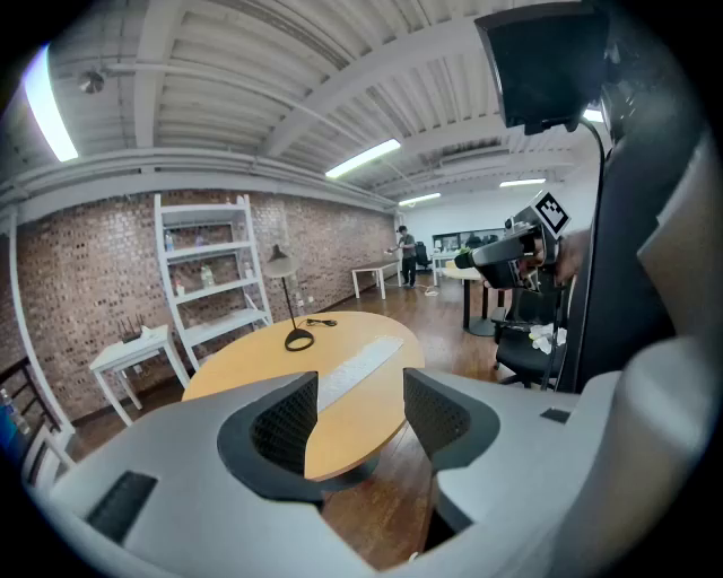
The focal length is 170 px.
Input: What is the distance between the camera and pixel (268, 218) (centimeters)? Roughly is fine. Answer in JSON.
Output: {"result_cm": 253}
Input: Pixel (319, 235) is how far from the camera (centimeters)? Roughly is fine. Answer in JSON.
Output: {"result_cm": 344}
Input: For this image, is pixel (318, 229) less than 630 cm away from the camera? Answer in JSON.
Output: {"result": true}
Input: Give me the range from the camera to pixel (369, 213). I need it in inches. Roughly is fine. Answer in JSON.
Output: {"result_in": 198}
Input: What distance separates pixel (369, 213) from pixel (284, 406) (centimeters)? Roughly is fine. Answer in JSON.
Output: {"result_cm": 547}
